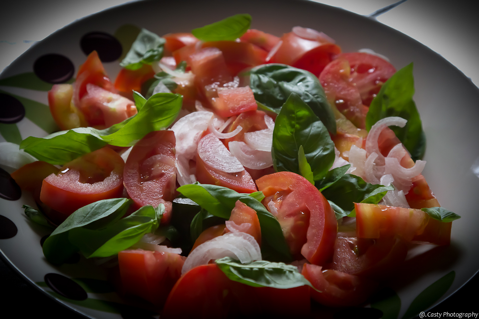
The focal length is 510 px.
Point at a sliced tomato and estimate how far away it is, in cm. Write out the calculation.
Pixel: (152, 171)
Opposite edges: (154, 131), (162, 222)
Span in pixels = √((162 − 154)² + (222 − 131)²) = 91 px
Physical span ≈ 4.8 cm
Depth = focal length × physical span ÷ span in pixels = 510 × 4.8 ÷ 91 = 26.9 cm
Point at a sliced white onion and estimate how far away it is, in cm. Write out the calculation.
Pixel: (223, 249)
Opposite edges: (185, 260), (256, 243)
Span in pixels = √((256 − 185)² + (260 − 243)²) = 73 px
Physical span ≈ 3.4 cm
Depth = focal length × physical span ÷ span in pixels = 510 × 3.4 ÷ 73 = 23.8 cm
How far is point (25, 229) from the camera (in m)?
0.26
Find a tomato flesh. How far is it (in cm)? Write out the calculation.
Pixel: (301, 214)
Opposite edges: (274, 173), (329, 258)
Span in pixels = √((329 − 274)² + (258 − 173)²) = 101 px
Physical span ≈ 5.0 cm
Depth = focal length × physical span ÷ span in pixels = 510 × 5.0 ÷ 101 = 25.2 cm
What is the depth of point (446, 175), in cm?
30.0
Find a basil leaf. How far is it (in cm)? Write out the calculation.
Pixel: (111, 135)
Opposite edges: (27, 152), (180, 107)
Span in pixels = √((180 − 27)² + (152 − 107)²) = 159 px
Physical span ≈ 8.5 cm
Depth = focal length × physical span ÷ span in pixels = 510 × 8.5 ÷ 159 = 27.3 cm
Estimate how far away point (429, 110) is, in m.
0.33
